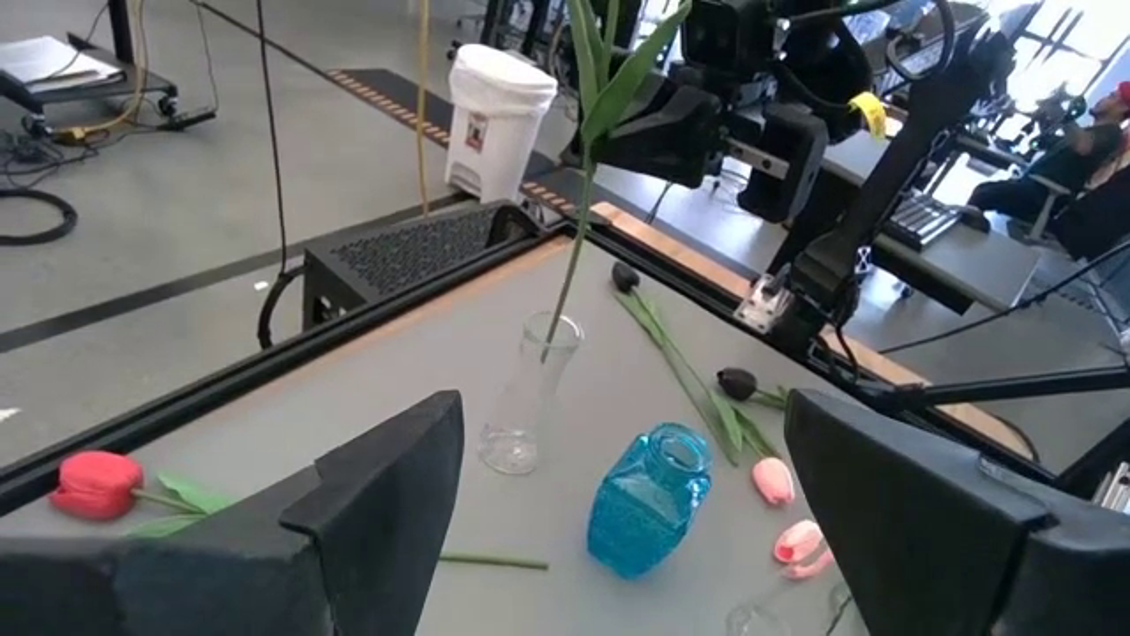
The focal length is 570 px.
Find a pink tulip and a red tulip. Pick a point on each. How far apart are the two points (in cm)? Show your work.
Pink tulip: pixel (770, 470), depth: about 56.3 cm
Red tulip: pixel (99, 476), depth: about 36.2 cm
Gap in the image plane: about 50.1 cm
Depth gap = 56.3 - 36.2 = 20.1 cm
Total distance = sqrt(gap in the image plane^2 + depth gap^2) = sqrt(50.1^2 + 20.1^2) = 54.0 cm
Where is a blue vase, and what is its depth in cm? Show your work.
Pixel: (654, 492)
Opposite edges: (607, 477), (691, 521)
Apparent span = sqrt((691 - 607)^2 + (521 - 477)^2) = 95 px
True span: about 6.4 cm
Depth = focal length * true span / apparent span = 570 * 6.4 / 95 = 38.4 cm
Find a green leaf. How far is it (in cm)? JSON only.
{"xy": [602, 115], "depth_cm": 30.9}
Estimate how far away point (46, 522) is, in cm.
35.4
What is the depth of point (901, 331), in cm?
275.8
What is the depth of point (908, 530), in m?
0.073
